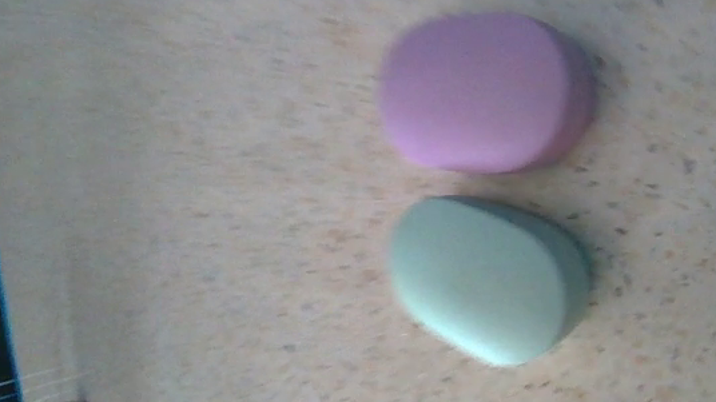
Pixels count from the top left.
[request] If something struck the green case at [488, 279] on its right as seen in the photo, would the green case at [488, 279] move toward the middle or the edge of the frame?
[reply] the middle
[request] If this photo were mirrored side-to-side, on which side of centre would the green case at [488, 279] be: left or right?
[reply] left
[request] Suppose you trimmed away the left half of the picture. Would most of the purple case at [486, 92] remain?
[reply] yes
